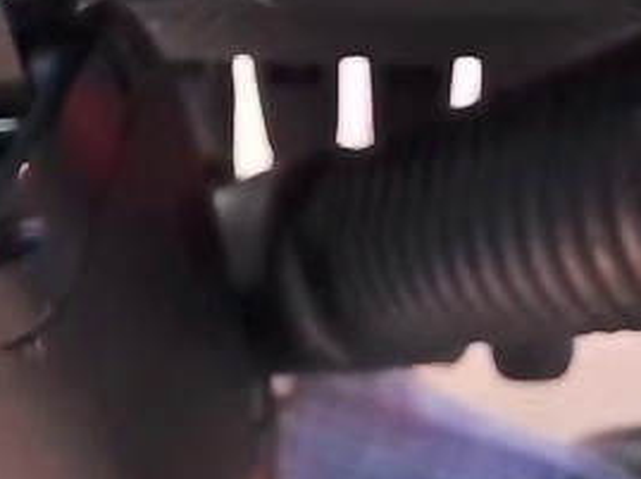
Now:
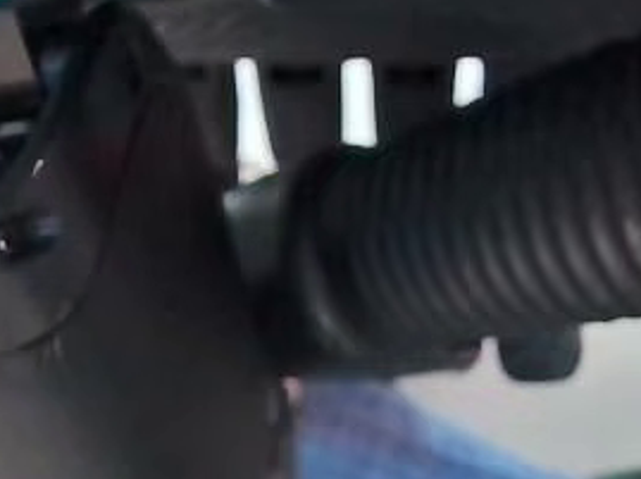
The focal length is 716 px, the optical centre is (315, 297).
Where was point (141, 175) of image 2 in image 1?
on the gripper
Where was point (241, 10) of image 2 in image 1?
on the gripper
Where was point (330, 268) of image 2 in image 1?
moved
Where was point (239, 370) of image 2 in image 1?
on the gripper
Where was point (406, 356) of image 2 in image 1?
on the gripper
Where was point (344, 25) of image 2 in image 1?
on the gripper
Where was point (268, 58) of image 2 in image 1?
on the gripper
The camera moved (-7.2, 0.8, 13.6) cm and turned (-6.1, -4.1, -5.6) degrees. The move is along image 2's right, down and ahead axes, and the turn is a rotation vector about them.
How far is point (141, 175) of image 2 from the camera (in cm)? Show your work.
Same point in image 1: it moves with the camera, so can't triangulate
Depth by eye ≈ 6.3 cm
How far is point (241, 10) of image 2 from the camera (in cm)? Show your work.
Same point in image 1: it moves with the camera, so can't triangulate
Depth by eye ≈ 6.8 cm
